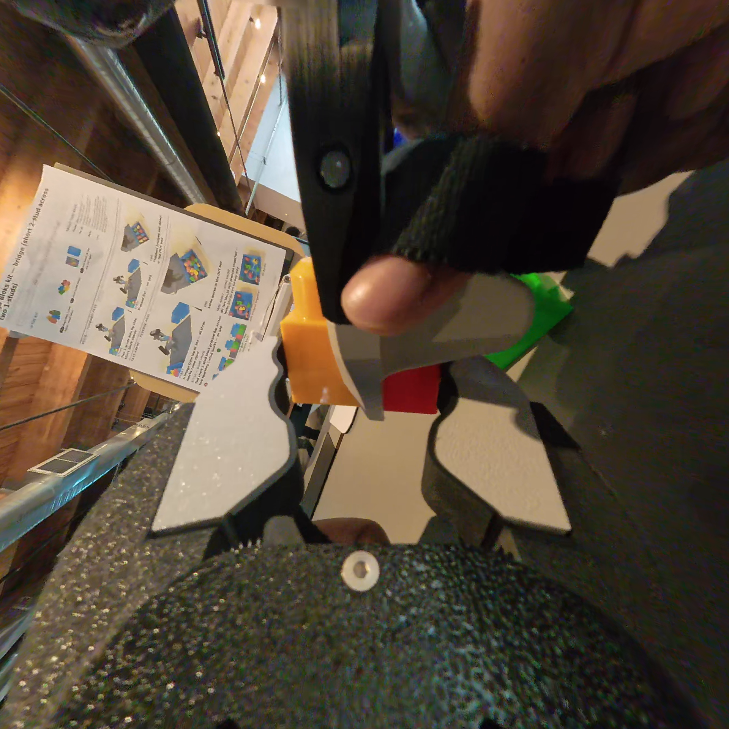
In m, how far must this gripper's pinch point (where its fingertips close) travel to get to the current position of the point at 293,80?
0.098

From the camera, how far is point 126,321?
53.3 centimetres

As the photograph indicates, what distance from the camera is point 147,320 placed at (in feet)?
1.751

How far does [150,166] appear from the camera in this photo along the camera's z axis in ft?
12.539

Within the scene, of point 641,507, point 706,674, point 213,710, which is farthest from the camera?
point 641,507

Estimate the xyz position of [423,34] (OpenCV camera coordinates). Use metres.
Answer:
(0.014, -0.079, 0.073)

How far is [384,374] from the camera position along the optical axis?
0.323ft

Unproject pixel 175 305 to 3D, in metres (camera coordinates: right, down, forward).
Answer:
(-0.328, -0.103, 0.533)

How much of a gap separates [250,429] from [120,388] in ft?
20.441

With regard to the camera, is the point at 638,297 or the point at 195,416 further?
the point at 638,297

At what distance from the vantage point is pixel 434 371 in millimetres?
116

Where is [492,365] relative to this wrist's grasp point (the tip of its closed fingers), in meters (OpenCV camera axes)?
(0.044, 0.012, -0.038)

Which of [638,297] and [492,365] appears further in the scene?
[638,297]

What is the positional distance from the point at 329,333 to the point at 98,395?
5.693 metres

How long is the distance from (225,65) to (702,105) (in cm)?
705.0

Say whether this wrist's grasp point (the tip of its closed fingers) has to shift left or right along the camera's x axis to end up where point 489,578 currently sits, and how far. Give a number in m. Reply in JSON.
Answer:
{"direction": "right", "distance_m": 0.020}

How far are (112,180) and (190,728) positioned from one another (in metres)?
4.888

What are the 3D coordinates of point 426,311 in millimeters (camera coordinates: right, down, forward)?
(15, -13, 74)

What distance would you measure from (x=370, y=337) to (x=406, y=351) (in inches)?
0.53

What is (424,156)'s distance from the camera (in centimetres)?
6.4

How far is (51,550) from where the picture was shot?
178.89 inches

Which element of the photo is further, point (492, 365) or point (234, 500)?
point (492, 365)

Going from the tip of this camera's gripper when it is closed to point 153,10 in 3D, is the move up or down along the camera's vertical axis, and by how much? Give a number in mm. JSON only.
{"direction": "up", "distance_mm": 95}

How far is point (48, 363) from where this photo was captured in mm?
3742

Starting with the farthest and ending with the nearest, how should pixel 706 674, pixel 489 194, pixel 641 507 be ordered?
1. pixel 641 507
2. pixel 706 674
3. pixel 489 194

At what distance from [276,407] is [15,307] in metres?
0.711

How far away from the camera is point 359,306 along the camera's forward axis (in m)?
0.071
